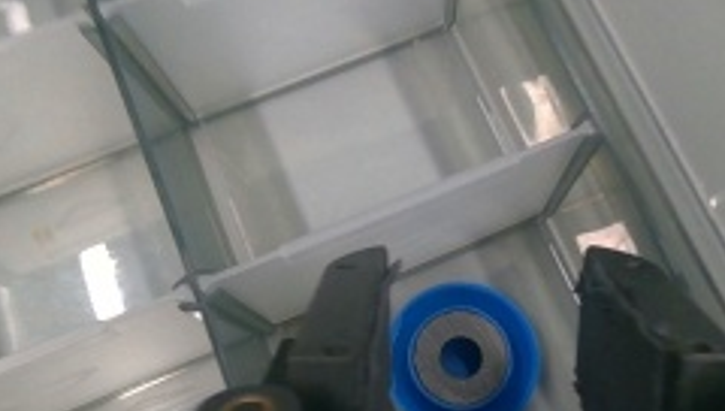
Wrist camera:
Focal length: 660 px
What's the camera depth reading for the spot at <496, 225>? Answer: 128 millimeters
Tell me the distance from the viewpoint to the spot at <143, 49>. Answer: 119 millimeters
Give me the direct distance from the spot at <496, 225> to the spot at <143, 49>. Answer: 71 millimeters
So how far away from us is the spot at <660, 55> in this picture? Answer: 144 millimeters
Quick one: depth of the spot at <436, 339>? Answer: 120 millimeters
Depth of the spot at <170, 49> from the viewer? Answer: 123 millimeters
